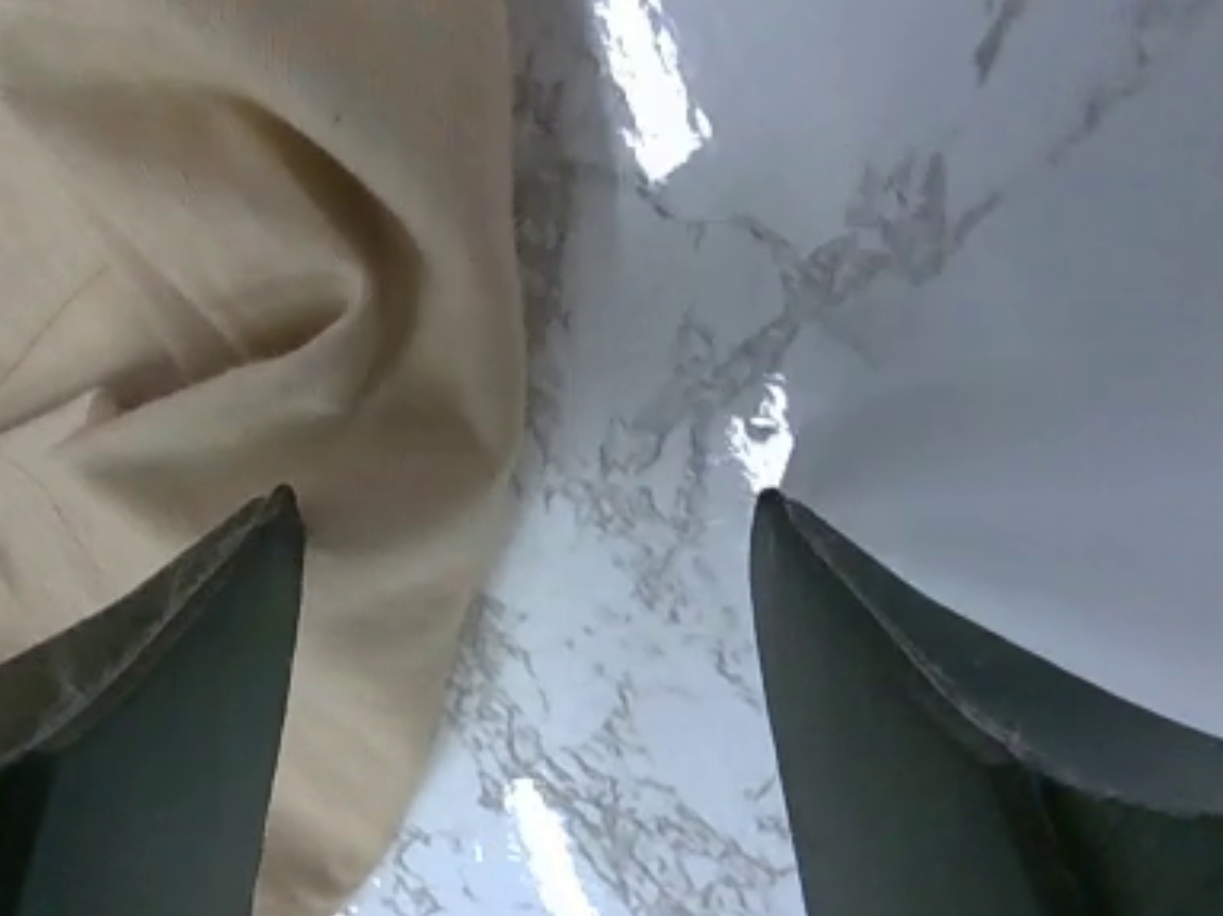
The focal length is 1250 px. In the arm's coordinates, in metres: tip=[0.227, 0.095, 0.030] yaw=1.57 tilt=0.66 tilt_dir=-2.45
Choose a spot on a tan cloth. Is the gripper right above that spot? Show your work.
Tan cloth: at (17, 87)
Where the gripper would land: (590, 462)
Error right in the picture ≈ -0.055 m
Error up in the picture ≈ 0.050 m
Picture right, in the arm's axes = (cos(yaw), sin(yaw)) = (cos(1.57), sin(1.57)) = (0.001, 1.000)
Picture up, in the arm's axes = (-sin(yaw), cos(yaw)) = (-1.000, 0.001)
Move = error right × picture right + error up × picture up = -0.055 × (0.001, 1.000) + 0.050 × (-1.000, 0.001) = (-0.050, -0.055) m
Goal = tip + move = (0.227, 0.095) + (-0.050, -0.055) = (0.177, 0.040) m
Length of the move = √((-0.050)² + (-0.055)²) = 0.074 m
Lined up (within 0.02 m)? 0.074 ≥ 0.02, so no
